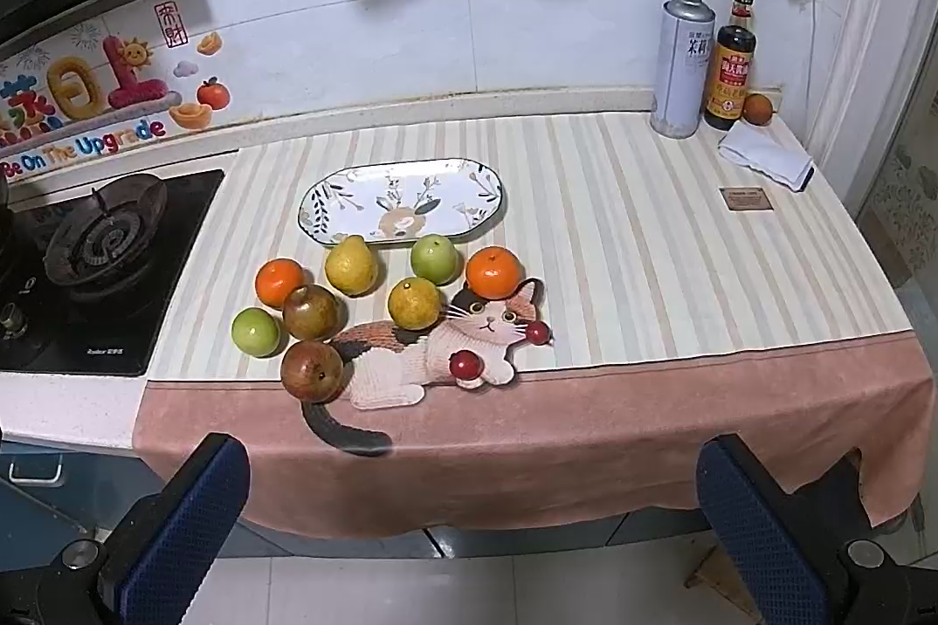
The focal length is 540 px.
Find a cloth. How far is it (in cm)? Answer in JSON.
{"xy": [749, 145], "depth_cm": 75.5}
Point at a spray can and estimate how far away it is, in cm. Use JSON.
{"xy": [686, 23], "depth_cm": 65.3}
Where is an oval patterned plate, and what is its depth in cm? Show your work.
Location: (381, 204)
Edge pixels: (299, 210), (503, 194)
Size in pixels = sqrt((503 - 299)^2 + (210 - 194)^2) = 205 px
Actual size: about 28.3 cm
Depth = focal length * actual size / size in pixels = 540 * 28.3 / 205 = 74.5 cm
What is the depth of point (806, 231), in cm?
65.8
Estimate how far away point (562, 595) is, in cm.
105.5
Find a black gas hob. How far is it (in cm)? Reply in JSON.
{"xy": [37, 326], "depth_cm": 65.1}
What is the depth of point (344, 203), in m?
0.74
